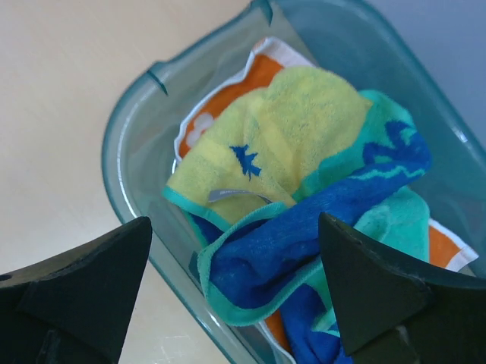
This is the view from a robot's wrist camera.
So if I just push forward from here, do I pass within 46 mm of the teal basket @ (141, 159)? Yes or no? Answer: no
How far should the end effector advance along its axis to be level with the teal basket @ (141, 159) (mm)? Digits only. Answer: 72
